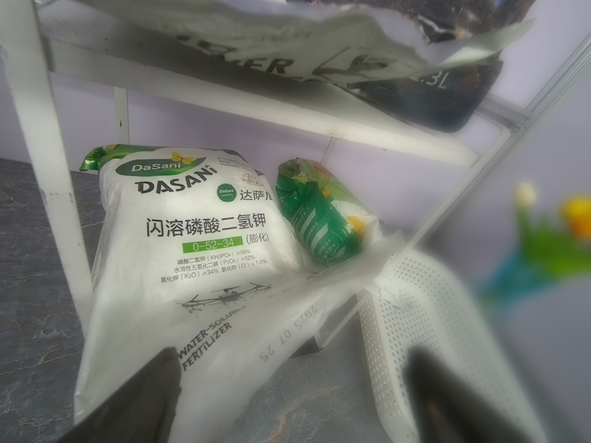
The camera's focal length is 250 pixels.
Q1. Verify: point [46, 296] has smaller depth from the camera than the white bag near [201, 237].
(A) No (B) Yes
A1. (A)

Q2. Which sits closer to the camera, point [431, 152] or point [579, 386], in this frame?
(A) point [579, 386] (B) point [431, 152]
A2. (B)

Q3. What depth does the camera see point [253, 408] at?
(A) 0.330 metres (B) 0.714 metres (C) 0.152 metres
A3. (A)

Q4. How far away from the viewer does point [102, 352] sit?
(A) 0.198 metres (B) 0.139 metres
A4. (B)

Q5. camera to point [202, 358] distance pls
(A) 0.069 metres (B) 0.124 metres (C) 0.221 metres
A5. (B)

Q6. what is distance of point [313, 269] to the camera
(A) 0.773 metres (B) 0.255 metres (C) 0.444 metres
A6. (B)

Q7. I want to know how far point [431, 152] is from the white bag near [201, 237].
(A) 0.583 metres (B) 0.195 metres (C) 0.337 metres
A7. (B)

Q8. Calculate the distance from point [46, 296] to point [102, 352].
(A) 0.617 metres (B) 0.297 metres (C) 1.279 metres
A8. (B)

